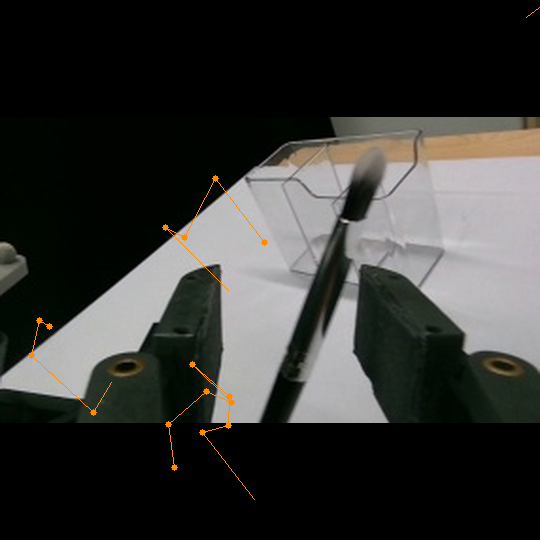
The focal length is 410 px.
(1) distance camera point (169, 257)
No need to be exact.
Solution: Approx. 52 cm
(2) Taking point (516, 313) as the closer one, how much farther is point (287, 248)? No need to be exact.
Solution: Approx. 11 cm
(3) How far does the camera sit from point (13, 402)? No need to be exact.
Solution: Approx. 13 cm
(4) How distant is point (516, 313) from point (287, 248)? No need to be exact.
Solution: Approx. 18 cm
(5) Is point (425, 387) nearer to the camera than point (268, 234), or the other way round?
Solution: Point (425, 387)
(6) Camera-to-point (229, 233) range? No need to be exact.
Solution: Approx. 50 cm
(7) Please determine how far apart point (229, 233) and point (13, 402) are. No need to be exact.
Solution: Approx. 38 cm
